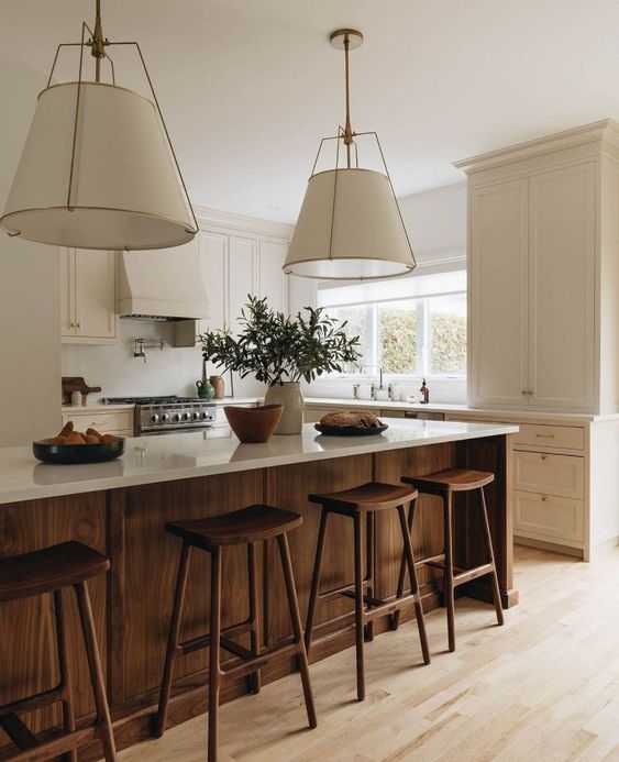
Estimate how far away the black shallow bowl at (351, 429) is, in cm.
281.4
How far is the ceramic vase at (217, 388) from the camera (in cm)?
606.6
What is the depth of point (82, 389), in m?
5.18
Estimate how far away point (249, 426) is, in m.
2.56
